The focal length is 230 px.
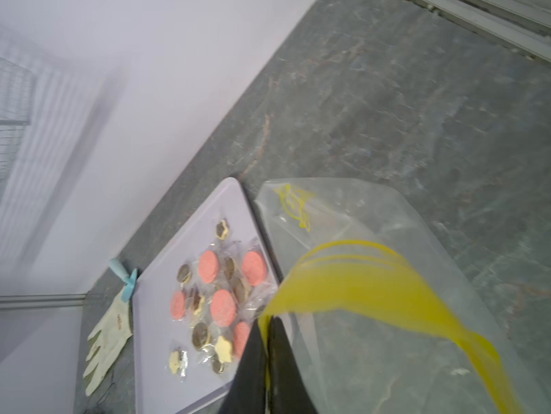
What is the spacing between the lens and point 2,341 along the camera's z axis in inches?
24.88

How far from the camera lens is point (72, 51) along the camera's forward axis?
1.059 ft

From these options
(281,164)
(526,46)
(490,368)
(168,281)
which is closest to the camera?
(490,368)

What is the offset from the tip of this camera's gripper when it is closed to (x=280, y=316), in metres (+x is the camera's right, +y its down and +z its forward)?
(0.010, 0.075, 0.188)

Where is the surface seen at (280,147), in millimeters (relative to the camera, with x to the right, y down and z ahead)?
(8, -85, 355)

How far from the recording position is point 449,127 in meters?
0.226

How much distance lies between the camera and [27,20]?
0.285m

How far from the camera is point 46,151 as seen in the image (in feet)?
1.358

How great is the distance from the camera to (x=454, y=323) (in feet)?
0.640

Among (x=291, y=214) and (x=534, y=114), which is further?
(x=291, y=214)

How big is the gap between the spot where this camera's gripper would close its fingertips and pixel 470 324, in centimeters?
18.4

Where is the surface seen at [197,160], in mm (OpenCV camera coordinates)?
(-173, -96, 504)

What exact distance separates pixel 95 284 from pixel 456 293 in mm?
933

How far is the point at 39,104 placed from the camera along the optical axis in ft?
1.167

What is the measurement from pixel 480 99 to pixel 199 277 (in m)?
0.420

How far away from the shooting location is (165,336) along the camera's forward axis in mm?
426

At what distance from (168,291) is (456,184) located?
478 millimetres

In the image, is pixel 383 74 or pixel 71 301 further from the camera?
pixel 71 301

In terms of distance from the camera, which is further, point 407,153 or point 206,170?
point 206,170

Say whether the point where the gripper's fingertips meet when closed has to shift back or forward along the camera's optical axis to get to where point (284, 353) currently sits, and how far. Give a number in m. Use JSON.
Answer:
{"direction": "back", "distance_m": 0.022}

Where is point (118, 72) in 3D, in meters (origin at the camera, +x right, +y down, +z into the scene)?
(-0.256, -0.204, 0.360)

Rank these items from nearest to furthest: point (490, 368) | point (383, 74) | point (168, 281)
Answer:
point (490, 368)
point (383, 74)
point (168, 281)

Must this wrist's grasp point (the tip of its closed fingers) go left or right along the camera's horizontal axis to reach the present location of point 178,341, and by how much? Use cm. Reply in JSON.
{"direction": "left", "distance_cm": 16.4}

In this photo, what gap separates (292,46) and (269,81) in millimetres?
62

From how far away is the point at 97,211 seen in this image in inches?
21.82

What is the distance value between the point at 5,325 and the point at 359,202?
1.028 metres

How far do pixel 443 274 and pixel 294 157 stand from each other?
0.210 m
